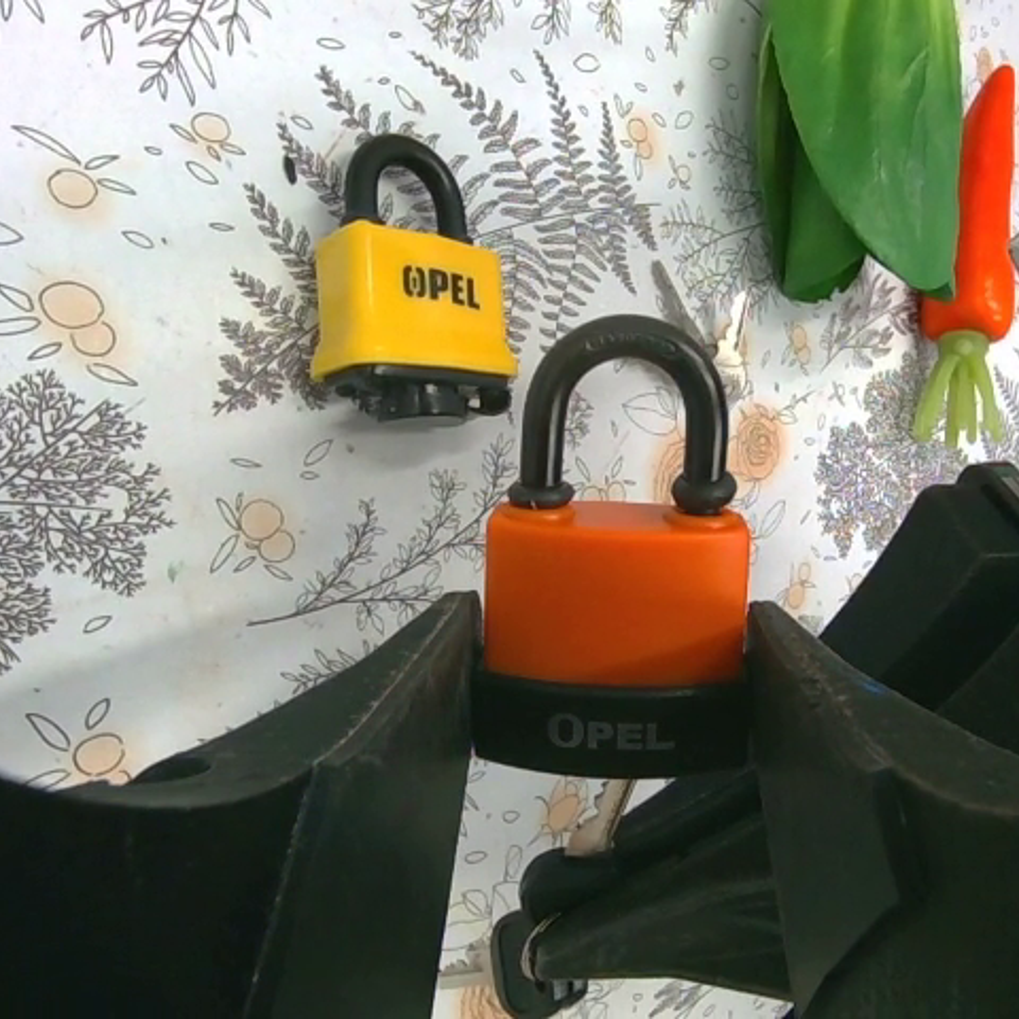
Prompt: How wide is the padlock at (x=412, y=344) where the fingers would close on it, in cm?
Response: 4.5

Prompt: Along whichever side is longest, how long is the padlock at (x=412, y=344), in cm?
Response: 7.2

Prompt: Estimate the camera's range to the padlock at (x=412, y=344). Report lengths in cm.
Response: 19.3

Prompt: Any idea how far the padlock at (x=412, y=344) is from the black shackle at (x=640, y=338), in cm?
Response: 8.6

